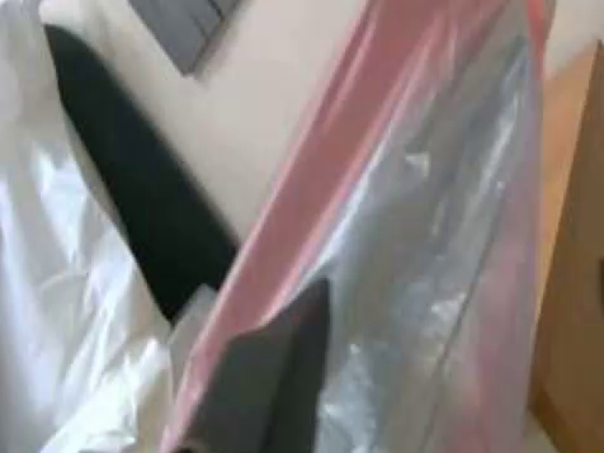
how far away is point <14, 230> from the camera in this shot
A: 126.7 centimeters
B: 22.9 centimeters
C: 40.5 centimeters
D: 71.6 centimeters
D
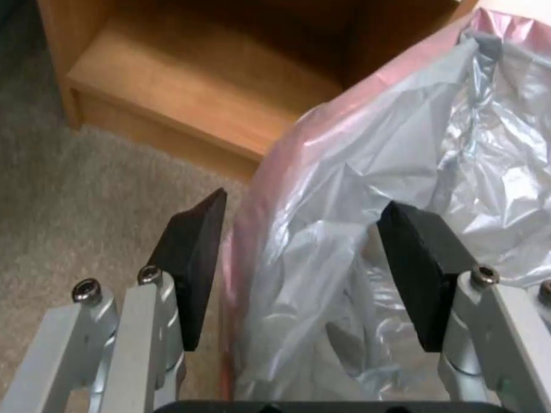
how far away is point <25, 211> from the camera in this shot
A: 16.8 centimeters
B: 34.1 centimeters
B
